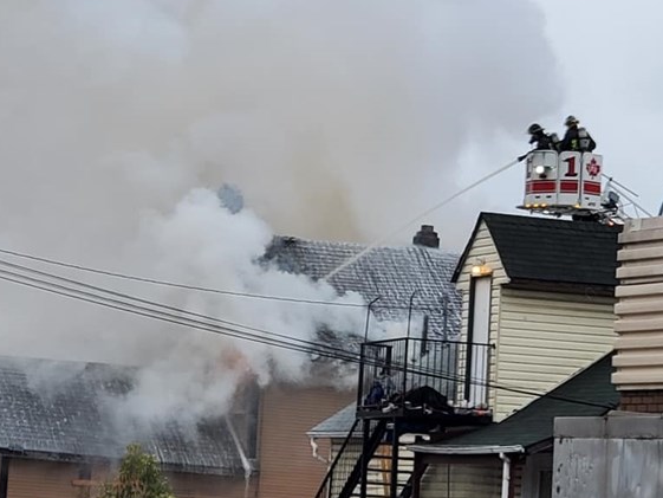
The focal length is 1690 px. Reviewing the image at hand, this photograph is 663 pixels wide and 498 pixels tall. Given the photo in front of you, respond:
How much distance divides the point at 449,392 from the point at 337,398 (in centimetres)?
1158

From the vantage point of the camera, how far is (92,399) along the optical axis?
38.4 metres

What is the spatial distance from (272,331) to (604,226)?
37.9ft

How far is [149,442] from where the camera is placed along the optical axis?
3781 cm

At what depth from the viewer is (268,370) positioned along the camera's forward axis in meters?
38.1

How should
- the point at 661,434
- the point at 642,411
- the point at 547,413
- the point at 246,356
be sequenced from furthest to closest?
the point at 246,356 > the point at 547,413 > the point at 642,411 > the point at 661,434

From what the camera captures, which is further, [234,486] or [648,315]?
[234,486]

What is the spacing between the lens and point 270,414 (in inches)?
1522

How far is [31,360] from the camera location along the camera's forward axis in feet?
127

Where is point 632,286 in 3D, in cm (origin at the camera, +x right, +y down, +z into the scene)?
(303, 38, 1697)

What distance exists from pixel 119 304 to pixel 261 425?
14.3 feet

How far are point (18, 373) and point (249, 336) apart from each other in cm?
553

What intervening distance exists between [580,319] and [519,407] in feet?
5.83

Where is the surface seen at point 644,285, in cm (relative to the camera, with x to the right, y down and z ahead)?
(312, 36, 1682)

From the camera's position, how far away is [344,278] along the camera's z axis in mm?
41434

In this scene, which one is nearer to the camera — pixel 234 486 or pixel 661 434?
pixel 661 434

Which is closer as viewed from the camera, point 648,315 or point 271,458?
point 648,315

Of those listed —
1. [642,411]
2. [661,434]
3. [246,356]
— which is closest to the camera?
[661,434]

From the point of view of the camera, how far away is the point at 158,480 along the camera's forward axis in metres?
30.2

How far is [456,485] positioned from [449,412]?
59.1 inches

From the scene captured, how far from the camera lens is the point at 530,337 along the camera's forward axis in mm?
26798

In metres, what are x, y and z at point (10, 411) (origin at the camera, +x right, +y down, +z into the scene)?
(-7.15, 3.60, 37.65)

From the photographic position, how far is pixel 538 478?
81.0 feet
